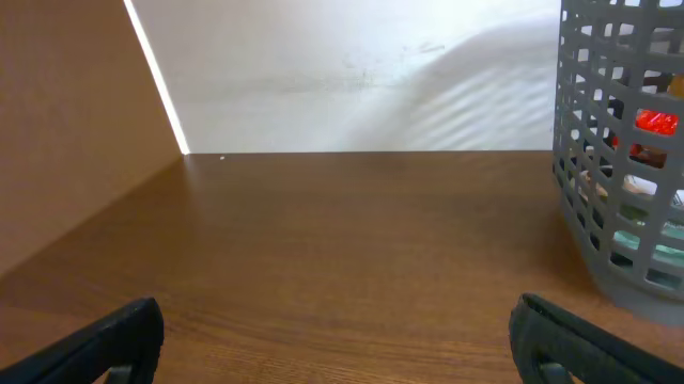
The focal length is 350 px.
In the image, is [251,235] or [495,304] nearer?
[495,304]

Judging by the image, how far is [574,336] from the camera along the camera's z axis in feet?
0.237

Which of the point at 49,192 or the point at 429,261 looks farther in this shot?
the point at 49,192

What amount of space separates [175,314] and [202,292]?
3.3 centimetres

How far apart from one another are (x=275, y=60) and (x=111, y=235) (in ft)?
1.252

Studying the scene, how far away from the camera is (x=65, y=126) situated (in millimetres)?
515

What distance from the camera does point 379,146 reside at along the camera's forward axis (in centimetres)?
64.3

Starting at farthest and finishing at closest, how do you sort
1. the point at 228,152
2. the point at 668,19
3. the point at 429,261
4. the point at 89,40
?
the point at 228,152 > the point at 89,40 > the point at 429,261 > the point at 668,19

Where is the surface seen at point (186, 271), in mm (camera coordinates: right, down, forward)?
(-185, 93, 409)

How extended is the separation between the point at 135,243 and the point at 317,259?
268mm

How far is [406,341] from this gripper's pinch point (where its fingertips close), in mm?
222

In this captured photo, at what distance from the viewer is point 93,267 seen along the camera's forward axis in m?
0.439

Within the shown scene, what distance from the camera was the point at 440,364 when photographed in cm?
26.8

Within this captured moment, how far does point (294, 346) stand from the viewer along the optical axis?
30.0 cm

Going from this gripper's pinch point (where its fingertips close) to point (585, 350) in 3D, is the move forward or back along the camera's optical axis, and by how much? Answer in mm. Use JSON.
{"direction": "back", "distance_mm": 27}

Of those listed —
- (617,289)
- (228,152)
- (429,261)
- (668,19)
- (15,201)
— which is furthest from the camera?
(228,152)

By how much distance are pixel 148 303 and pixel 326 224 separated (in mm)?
372

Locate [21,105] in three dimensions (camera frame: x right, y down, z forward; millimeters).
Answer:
(-432, -119, 463)

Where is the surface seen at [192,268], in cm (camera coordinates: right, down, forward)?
(-17.9, 9.0, 41.4)

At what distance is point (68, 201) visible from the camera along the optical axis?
20.42 inches

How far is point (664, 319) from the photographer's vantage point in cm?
27.2

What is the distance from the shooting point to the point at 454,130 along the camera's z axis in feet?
1.941

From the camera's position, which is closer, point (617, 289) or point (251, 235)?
point (617, 289)

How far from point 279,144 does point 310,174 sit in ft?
0.443

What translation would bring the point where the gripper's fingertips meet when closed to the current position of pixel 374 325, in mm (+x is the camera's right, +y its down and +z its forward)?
(29, 85, 213)

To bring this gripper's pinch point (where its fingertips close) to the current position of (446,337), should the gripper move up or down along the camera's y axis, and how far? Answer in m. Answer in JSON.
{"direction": "down", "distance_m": 0.087}

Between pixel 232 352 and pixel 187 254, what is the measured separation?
18.1cm
